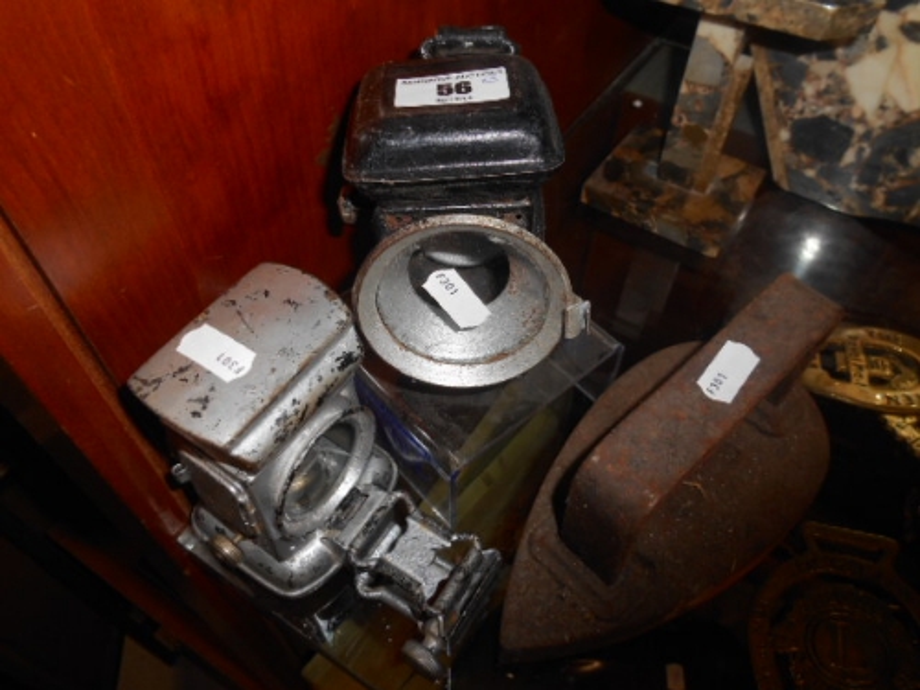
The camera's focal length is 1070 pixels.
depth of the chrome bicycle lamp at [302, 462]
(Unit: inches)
13.2 in
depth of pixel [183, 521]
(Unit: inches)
15.1 in
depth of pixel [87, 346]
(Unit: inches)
12.5 in
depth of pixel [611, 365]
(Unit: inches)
16.9 in
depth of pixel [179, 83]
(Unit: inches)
12.0 in
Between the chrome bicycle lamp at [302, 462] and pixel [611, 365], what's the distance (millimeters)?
147 mm
